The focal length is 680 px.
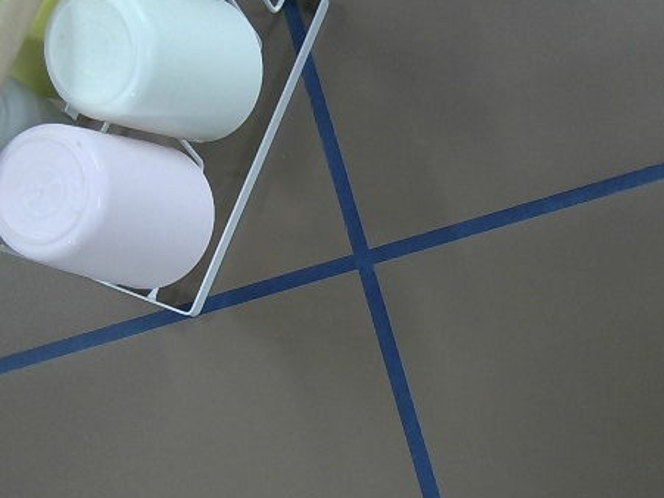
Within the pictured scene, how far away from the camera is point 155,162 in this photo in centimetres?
32.0

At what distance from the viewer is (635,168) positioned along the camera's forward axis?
0.42 m

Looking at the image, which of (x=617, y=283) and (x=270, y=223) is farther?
(x=270, y=223)

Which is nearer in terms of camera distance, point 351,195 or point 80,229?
point 80,229

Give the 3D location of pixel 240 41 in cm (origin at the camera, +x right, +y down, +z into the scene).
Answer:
(-4.5, -10.2, 34.5)

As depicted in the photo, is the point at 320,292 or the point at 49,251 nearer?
the point at 49,251

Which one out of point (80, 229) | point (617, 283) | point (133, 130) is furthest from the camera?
point (617, 283)

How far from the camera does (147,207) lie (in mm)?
306

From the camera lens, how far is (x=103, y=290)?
44.7 cm

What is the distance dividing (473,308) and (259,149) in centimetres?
16.9

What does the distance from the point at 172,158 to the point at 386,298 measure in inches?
6.22

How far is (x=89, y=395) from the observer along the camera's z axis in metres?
0.44

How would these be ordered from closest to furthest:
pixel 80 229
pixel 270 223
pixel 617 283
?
pixel 80 229 → pixel 617 283 → pixel 270 223

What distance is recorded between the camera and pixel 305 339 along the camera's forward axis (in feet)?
1.39

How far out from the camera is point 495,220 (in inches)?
16.64

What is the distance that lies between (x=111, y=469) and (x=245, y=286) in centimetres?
14.1

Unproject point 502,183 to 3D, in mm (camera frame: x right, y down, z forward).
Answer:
(106, -41, 426)

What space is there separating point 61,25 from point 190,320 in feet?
0.64

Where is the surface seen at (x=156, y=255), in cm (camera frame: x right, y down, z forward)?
(-8.2, 0.3, 32.4)

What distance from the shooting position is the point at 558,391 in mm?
399

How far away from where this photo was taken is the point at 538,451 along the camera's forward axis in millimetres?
395

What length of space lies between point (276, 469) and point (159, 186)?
0.639 feet

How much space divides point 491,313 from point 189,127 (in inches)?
8.11
